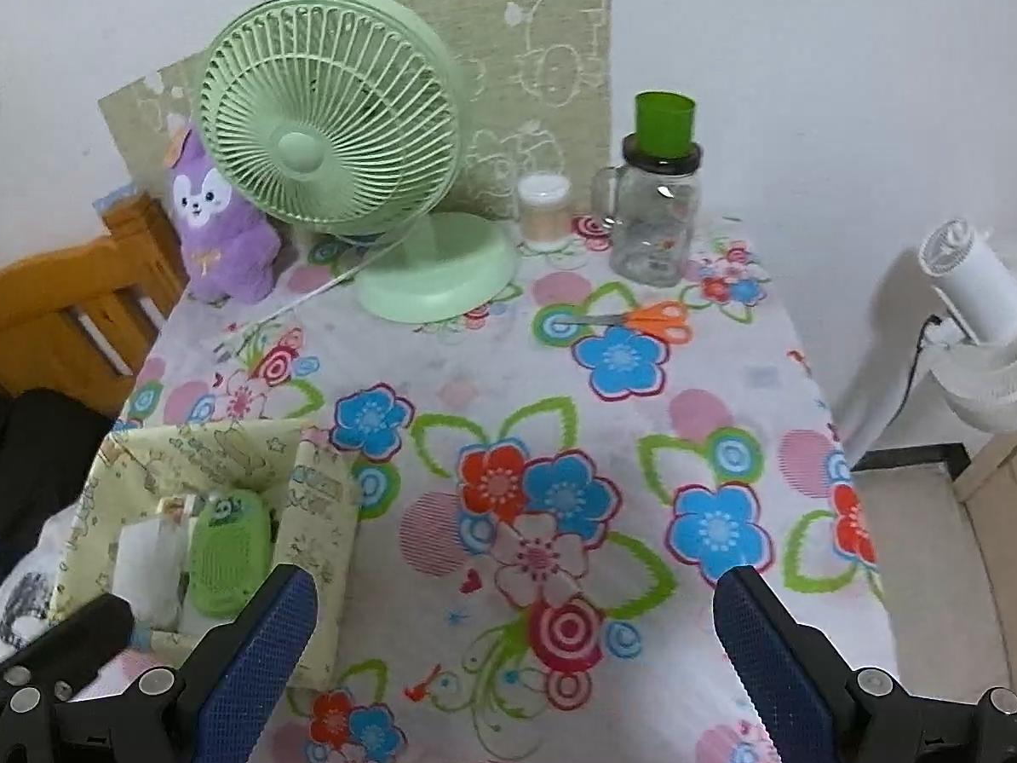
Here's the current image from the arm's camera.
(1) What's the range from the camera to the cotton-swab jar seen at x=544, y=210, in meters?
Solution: about 0.501 m
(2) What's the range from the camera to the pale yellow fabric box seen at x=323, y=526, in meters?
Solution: about 0.309 m
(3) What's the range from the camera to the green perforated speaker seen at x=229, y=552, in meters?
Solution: about 0.314 m
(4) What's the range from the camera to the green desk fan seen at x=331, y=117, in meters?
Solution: about 0.280 m
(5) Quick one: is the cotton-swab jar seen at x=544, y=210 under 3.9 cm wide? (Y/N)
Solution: N
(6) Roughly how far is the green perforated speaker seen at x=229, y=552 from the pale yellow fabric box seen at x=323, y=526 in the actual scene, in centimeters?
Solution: about 7.9 cm
